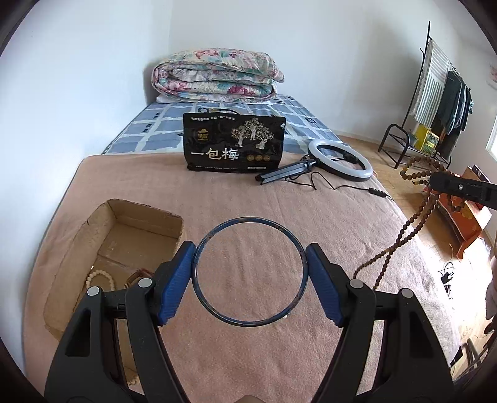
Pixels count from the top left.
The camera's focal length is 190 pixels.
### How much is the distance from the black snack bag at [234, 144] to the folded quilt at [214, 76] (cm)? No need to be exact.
73cm

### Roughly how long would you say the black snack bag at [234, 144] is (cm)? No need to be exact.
24cm

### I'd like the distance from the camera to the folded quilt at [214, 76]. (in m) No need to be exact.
0.90m

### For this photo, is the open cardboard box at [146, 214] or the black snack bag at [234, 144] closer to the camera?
the open cardboard box

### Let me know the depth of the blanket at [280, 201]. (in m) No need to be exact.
0.43m

